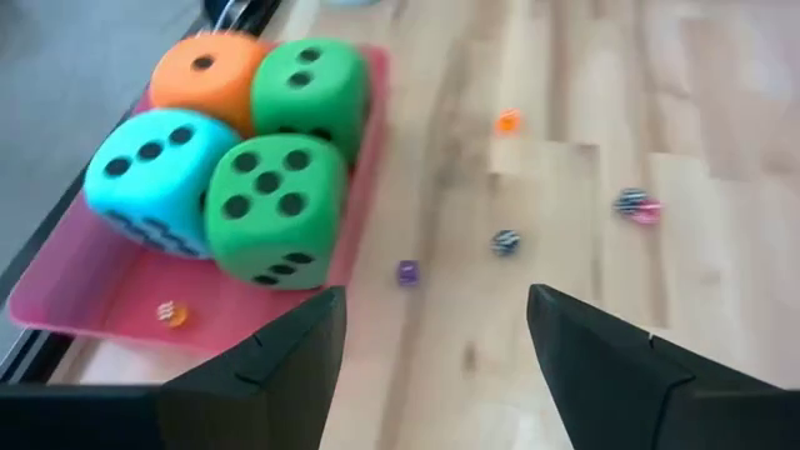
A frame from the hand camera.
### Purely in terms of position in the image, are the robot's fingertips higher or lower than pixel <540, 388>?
Higher.

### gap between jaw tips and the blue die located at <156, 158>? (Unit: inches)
9.2 in.

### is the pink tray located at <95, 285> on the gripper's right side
No.

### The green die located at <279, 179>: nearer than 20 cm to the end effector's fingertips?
Yes.

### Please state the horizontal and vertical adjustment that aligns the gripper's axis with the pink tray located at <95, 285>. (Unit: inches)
Left by 9.2 in and down by 3.2 in.

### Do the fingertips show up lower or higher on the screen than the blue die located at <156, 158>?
Lower.

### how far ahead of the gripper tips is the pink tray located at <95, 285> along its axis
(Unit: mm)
161 mm.

